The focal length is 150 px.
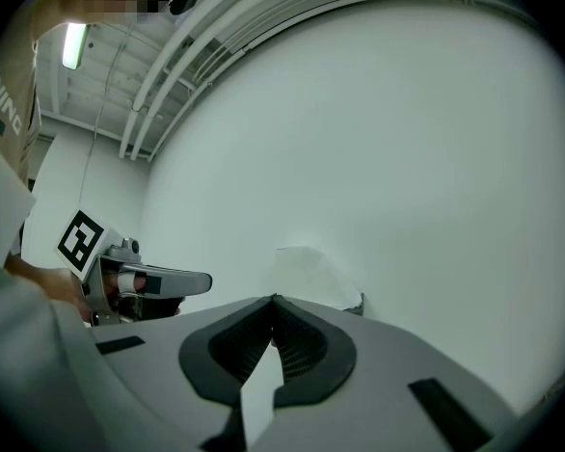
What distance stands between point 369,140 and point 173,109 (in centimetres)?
214.6

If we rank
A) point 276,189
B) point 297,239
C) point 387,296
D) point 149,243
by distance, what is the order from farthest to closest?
point 149,243, point 276,189, point 297,239, point 387,296

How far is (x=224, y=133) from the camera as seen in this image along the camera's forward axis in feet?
1.849

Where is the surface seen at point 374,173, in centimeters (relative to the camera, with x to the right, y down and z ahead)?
(18.6, -10.3, 25.9)

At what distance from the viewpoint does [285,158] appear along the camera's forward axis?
371 millimetres

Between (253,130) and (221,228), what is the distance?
36.9cm

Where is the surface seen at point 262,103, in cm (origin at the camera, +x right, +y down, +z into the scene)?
(-7.2, -48.2, 46.7)

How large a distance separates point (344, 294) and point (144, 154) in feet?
8.327

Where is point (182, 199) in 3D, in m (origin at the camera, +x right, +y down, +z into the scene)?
(-0.529, -0.143, 0.670)

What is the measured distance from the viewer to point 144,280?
0.100 meters

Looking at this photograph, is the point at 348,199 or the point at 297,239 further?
the point at 297,239

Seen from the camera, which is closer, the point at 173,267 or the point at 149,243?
the point at 173,267

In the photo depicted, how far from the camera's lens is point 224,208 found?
0.466m

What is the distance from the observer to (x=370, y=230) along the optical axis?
25.1 centimetres

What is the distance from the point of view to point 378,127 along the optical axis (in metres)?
0.260

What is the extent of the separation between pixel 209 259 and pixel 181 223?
1.060 ft

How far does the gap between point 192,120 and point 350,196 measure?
1318 millimetres

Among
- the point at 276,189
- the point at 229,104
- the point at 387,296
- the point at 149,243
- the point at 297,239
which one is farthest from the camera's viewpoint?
the point at 149,243

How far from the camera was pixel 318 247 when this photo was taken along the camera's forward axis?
0.973 feet

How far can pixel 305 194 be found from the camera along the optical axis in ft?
1.080

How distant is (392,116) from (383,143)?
87 millimetres

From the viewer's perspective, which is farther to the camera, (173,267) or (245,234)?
(173,267)

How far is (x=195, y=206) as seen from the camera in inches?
22.74
